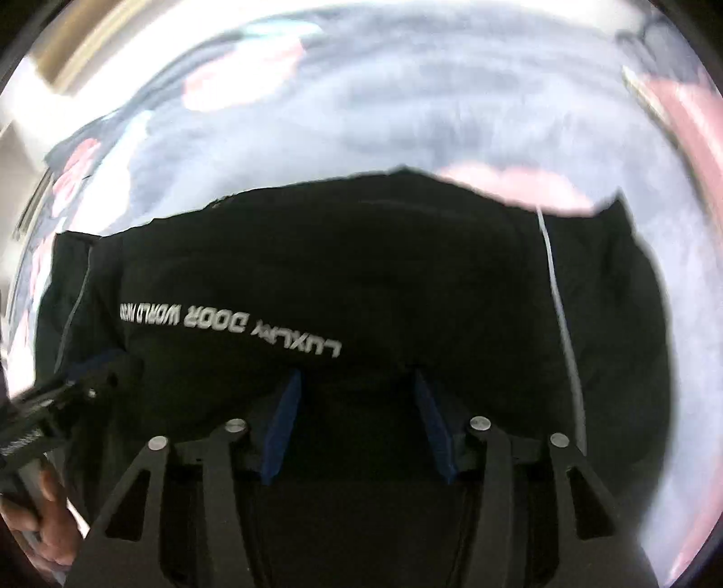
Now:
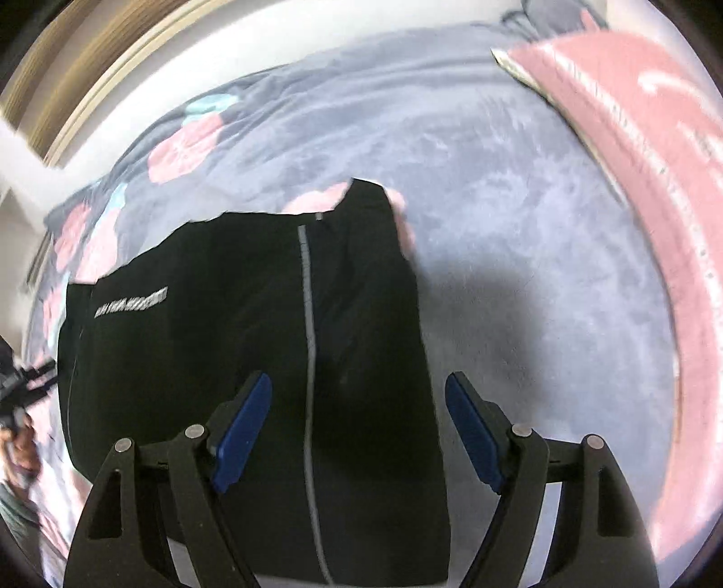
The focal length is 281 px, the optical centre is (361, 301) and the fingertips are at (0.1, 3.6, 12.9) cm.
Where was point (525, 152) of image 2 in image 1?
[673, 200]
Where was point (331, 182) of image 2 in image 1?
[508, 162]
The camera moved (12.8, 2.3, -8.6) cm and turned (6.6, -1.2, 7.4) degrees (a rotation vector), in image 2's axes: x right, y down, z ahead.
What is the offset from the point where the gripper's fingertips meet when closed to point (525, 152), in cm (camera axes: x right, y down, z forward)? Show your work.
Match in image 1: (673, 200)
Lens distortion: too large to triangulate
Depth ~ 21.4 cm
Right of the camera ~ 16.3 cm
Down from the camera ~ -14.7 cm
Offset = (right, down, depth) - fingertips = (16.3, -14.7, 21.4) - (0.1, 3.6, 12.9) = (16.2, -18.3, 8.5) cm
Is that point where the fingertips would close? no
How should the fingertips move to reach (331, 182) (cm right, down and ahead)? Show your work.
Match in image 1: (508, 162)
Lens distortion: too large to triangulate
Depth ~ 25.9 cm
Right of the camera ~ -2.9 cm
Down from the camera ~ -11.7 cm
Offset = (right, down, depth) - fingertips = (-2.9, -11.7, 25.9) - (0.1, 3.6, 12.9) = (-3.0, -15.3, 13.0) cm
Is that point where the fingertips would close? no
